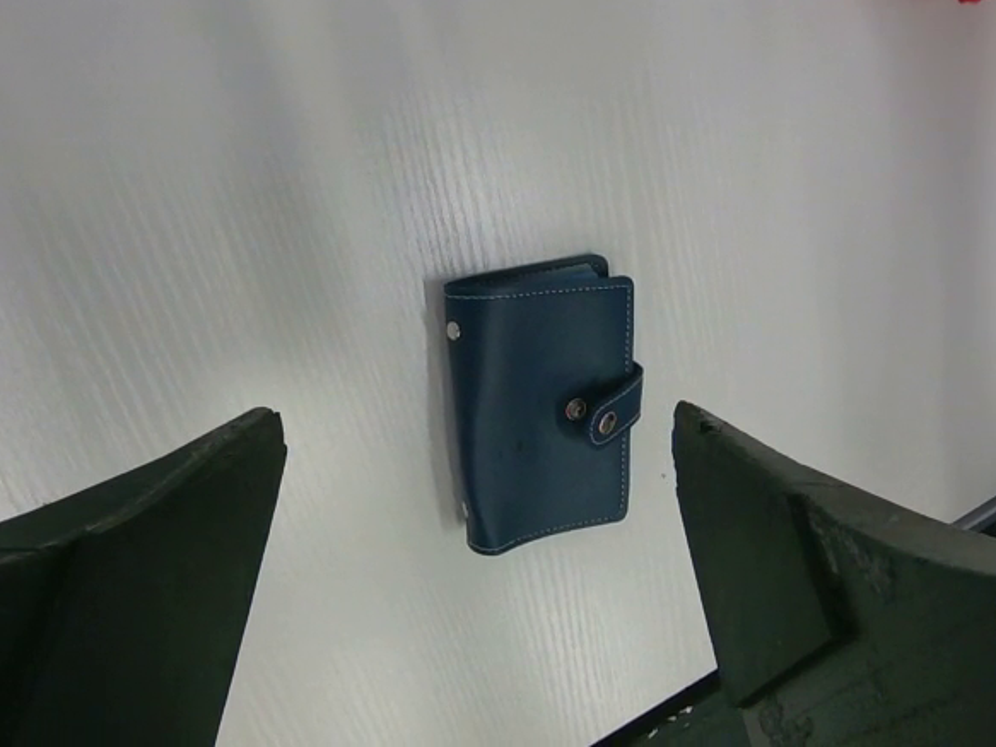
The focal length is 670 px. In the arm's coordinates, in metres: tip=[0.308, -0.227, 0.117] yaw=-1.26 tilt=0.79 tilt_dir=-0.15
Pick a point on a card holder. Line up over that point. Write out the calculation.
Card holder: pixel (547, 378)
Going straight down, the gripper lands at: (365, 347)
Offset right in the image ≈ 0.065 m
Offset up in the image ≈ -0.014 m
Image right, in the arm's axes = (cos(yaw), sin(yaw)) = (cos(-1.26), sin(-1.26)) = (0.306, -0.952)
Image up, in the arm's axes = (-sin(yaw), cos(yaw)) = (0.952, 0.306)
Move = offset right × image right + offset up × image up = 0.065 × (0.306, -0.952) + (-0.014) × (0.952, 0.306) = (0.007, -0.066) m
Target = tip + move = (0.308, -0.227) + (0.007, -0.066) = (0.315, -0.293) m
Distance to move = √(0.007² + (-0.066)²) = 0.066 m
Lined up already (within 0.02 m)? 0.066 ≥ 0.02, so no
